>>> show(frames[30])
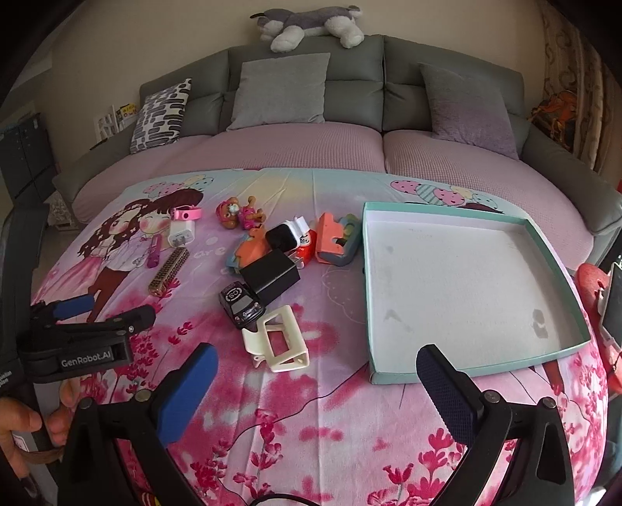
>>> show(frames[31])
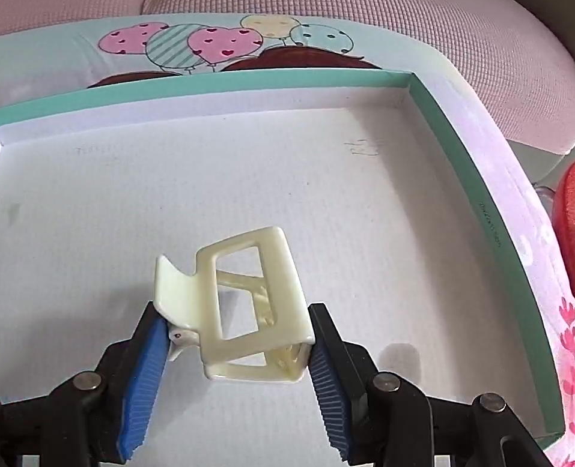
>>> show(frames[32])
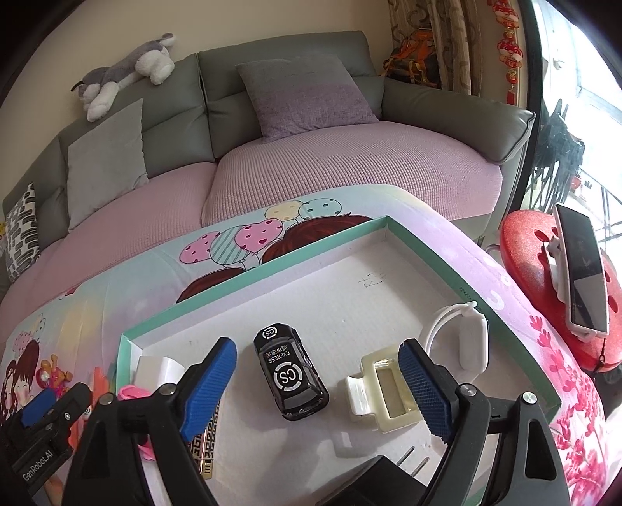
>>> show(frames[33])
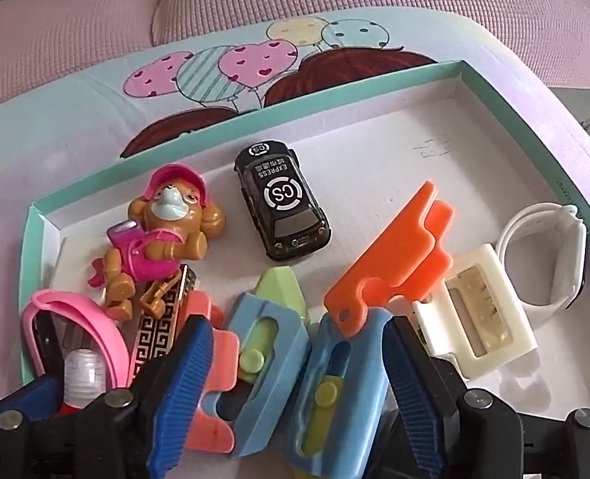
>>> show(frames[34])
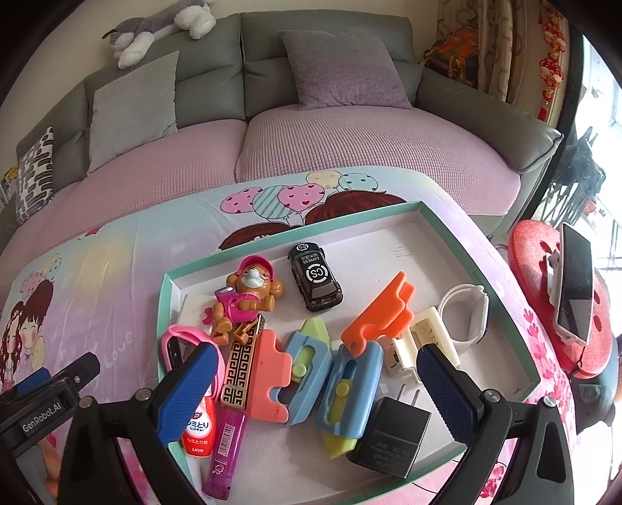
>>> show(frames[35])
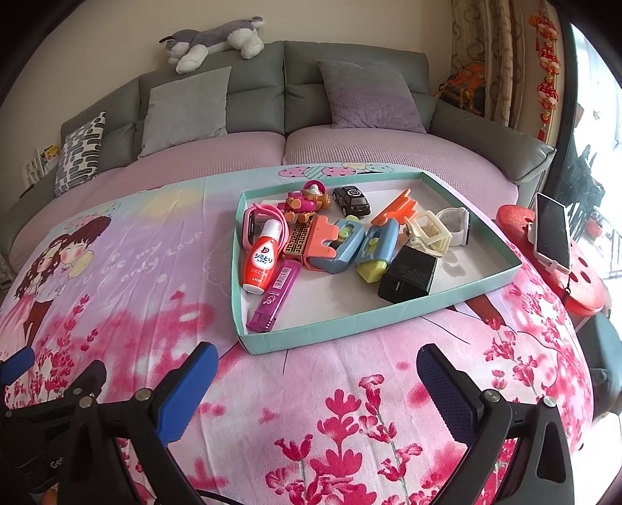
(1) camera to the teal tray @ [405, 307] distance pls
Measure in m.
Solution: 0.171 m.
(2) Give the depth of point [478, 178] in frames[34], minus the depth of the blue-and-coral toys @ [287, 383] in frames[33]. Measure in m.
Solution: 0.310 m.
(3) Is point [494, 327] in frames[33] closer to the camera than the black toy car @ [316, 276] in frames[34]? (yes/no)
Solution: Yes.
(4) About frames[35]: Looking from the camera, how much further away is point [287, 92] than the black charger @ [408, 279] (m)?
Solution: 0.668 m.
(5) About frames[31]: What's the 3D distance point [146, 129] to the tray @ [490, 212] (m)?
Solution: 0.203 m.
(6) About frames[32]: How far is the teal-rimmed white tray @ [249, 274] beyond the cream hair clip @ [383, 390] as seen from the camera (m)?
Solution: 0.074 m.
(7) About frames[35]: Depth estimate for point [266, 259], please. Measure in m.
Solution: 0.213 m.
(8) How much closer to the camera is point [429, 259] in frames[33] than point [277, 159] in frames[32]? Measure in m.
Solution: 0.334 m.
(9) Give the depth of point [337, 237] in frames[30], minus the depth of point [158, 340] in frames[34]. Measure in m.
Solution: 0.113 m.
